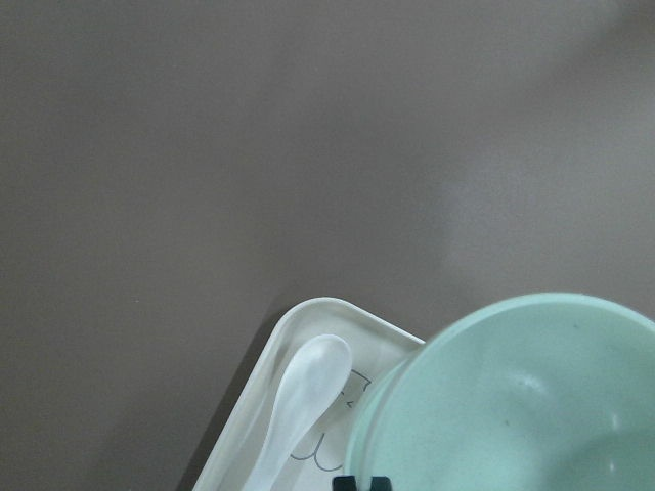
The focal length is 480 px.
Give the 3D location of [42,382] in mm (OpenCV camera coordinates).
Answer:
(-160, 75, 266)

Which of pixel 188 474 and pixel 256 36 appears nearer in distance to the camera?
pixel 188 474

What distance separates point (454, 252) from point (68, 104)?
25.7 centimetres

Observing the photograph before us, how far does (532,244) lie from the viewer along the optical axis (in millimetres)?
336

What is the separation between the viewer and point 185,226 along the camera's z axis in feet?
0.94

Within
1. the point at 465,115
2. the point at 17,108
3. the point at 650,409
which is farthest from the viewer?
the point at 465,115

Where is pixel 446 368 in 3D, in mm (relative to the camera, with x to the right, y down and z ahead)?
(47, 48, 190)

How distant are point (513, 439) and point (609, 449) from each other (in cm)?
3.7

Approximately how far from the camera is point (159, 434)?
27.7 centimetres

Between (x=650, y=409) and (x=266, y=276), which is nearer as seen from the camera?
(x=650, y=409)

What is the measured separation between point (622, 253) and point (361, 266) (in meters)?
0.20

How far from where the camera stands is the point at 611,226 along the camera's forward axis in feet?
1.15

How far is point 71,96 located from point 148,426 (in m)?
0.20

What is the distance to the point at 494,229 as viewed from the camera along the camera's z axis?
1.083ft

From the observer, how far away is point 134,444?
274 millimetres

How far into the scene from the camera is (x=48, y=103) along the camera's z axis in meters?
0.28

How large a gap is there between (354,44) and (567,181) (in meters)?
0.18

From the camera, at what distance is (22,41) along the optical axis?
274mm

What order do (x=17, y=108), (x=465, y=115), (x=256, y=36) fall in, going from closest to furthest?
(x=17, y=108) < (x=256, y=36) < (x=465, y=115)

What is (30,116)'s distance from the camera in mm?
273

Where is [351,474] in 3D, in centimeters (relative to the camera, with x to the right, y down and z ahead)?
(1.0, 9.2, 19.3)

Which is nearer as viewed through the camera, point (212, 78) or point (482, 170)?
point (212, 78)

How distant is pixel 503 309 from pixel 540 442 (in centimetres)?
6.0
